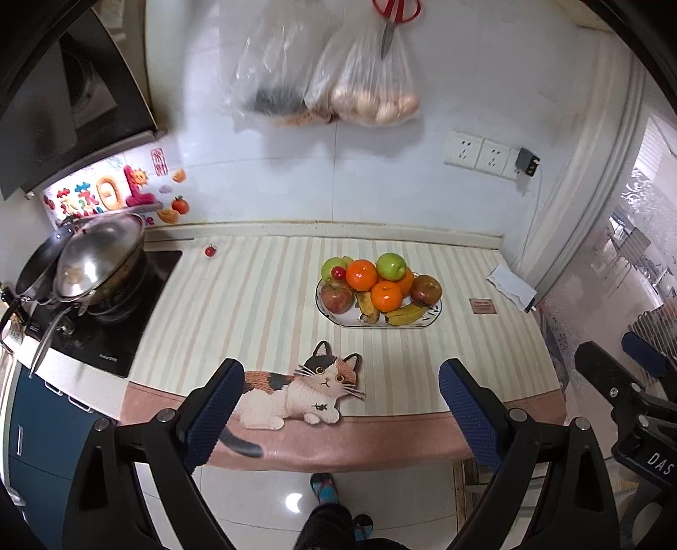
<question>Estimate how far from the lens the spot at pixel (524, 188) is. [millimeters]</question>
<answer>about 571 mm</answer>
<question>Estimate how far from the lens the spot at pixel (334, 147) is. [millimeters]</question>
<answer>about 531 mm</answer>
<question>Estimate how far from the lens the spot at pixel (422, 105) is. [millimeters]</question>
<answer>about 439 mm</answer>
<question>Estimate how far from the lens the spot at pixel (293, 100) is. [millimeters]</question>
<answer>about 358 mm</answer>
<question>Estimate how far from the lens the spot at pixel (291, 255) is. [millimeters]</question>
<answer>about 660 mm</answer>
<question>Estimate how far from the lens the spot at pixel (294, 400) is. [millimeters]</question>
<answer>about 416 mm</answer>
